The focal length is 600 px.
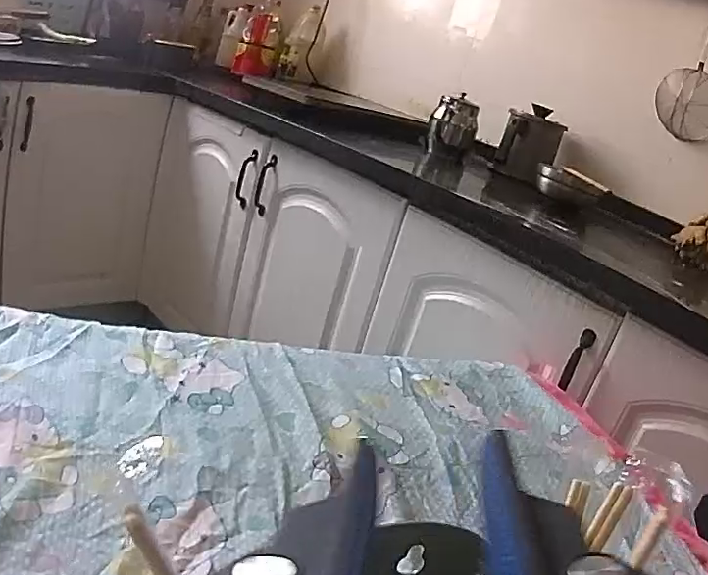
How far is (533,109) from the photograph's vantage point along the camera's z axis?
1247mm

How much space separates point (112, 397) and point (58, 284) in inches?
44.56

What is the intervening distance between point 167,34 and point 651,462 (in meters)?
1.795

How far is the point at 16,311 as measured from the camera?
54.9cm

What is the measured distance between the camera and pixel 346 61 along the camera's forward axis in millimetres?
1801

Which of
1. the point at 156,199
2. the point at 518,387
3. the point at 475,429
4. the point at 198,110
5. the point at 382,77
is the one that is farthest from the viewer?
the point at 382,77

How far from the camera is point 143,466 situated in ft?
1.373

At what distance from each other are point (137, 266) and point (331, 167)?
797 millimetres

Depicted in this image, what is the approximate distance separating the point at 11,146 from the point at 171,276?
53.7cm

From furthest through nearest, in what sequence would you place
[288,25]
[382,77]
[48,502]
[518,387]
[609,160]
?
1. [288,25]
2. [382,77]
3. [609,160]
4. [518,387]
5. [48,502]

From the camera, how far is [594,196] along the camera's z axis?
1.049 metres

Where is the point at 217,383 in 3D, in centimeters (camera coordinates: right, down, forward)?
(-12.9, 8.8, 55.1)

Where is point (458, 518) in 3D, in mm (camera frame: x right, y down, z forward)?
(82, 188, 460)

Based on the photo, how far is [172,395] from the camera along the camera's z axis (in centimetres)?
51.2

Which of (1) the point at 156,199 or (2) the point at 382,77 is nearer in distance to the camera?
(1) the point at 156,199

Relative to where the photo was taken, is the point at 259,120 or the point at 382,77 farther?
the point at 382,77

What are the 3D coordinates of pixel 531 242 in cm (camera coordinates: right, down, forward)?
(23.4, -6.1, 78.0)

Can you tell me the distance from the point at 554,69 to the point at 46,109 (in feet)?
3.910

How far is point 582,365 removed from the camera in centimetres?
75.2

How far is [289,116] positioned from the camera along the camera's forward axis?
1163 millimetres

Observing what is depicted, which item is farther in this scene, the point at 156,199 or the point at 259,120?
the point at 156,199

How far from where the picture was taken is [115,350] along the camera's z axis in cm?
55.3

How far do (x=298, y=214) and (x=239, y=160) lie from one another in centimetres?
23.1
